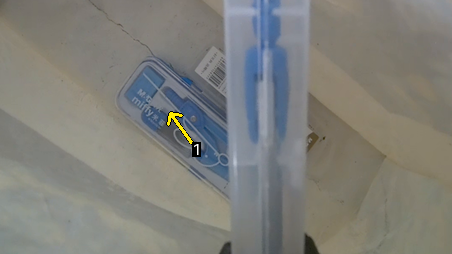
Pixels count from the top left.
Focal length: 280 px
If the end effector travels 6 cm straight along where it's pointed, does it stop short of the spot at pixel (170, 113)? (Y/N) Y
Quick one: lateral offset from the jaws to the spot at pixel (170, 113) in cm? It comes to 8 cm left.
